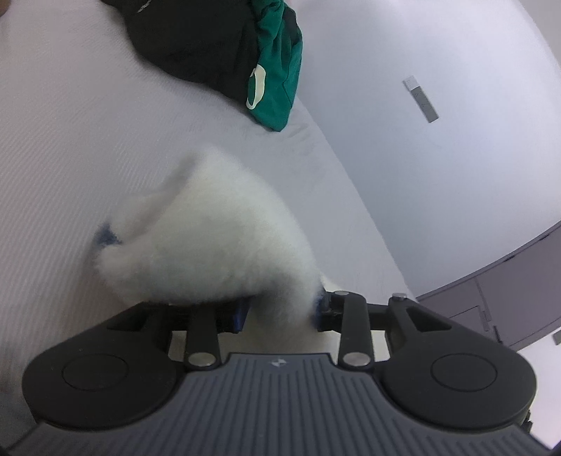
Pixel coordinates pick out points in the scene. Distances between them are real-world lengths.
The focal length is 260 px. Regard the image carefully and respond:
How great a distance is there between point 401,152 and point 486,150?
69.9cm

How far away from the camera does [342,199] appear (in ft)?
2.695

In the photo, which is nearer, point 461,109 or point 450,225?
point 461,109

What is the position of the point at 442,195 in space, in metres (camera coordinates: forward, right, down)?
(1.683, 1.201, -0.203)

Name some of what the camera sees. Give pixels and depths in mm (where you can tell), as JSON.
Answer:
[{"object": "bed", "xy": [53, 158]}, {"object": "white fleece garment", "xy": [217, 242], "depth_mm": 99}]

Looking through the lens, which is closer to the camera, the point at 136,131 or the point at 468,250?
the point at 136,131

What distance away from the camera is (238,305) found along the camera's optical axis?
3.79 inches

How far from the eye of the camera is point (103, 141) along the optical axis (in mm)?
245

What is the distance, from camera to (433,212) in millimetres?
1754

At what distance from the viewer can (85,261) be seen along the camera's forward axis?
0.620 ft

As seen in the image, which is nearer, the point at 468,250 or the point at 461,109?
the point at 461,109

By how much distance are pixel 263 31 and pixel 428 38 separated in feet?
5.450

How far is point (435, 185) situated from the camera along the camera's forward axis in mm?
1674

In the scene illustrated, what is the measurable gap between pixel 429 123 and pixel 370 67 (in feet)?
1.859

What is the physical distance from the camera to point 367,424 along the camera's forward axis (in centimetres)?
4.0

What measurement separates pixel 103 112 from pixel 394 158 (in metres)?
1.811

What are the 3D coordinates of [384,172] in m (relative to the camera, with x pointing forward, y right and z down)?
(1.765, 0.745, -0.362)

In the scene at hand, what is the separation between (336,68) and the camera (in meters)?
1.573
